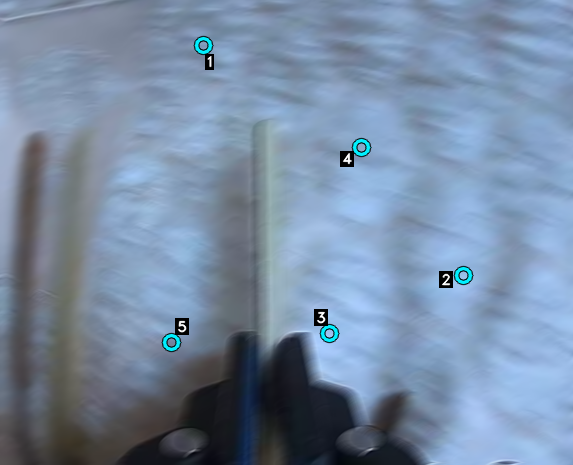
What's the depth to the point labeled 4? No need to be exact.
15 centimeters or so.

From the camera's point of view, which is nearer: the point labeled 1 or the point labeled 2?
Going with the point labeled 2.

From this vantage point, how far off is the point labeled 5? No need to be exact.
The camera is 14 centimeters from the point labeled 5.

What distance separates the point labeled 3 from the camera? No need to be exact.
Estimated at 13 centimeters.

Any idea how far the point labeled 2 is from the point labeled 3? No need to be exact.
4 centimeters

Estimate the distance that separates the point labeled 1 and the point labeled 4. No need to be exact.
7 centimeters

